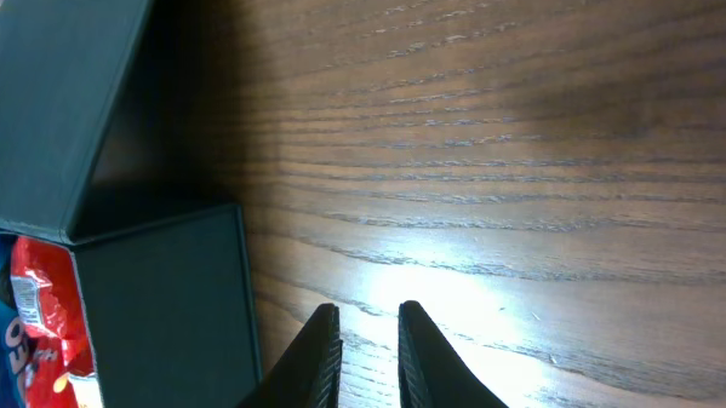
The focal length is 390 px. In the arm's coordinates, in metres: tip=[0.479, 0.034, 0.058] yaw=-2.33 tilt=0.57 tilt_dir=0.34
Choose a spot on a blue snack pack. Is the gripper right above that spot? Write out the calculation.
Blue snack pack: at (5, 348)
Spot straight below the gripper: (449, 251)
Gap right in the picture ≈ -0.236 m
Gap up in the picture ≈ -0.079 m
Picture right, in the arm's axes = (cos(yaw), sin(yaw)) = (cos(-2.33), sin(-2.33)) = (-0.688, -0.725)
Picture up, in the arm's axes = (-sin(yaw), cos(yaw)) = (0.725, -0.688)
Move = gap right × picture right + gap up × picture up = -0.236 × (-0.688, -0.725) + (-0.079) × (0.725, -0.688) = (0.105, 0.225) m
New position = tip + move = (0.479, 0.034) + (0.105, 0.225) = (0.584, 0.259) m
Length of the move = √(0.105² + 0.225²) = 0.248 m
Lined up (within 0.02 m)? 0.248 ≥ 0.02, so no
